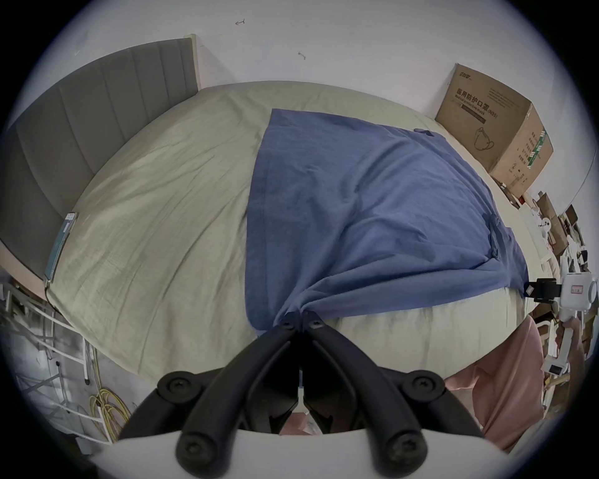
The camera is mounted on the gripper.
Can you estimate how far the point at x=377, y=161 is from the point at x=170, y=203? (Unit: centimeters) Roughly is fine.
33 centimeters

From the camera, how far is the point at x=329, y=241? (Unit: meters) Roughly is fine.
0.18 meters

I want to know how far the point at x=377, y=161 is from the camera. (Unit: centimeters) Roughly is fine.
27 centimeters

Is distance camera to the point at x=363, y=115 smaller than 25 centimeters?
no

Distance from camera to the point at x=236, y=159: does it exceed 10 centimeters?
yes

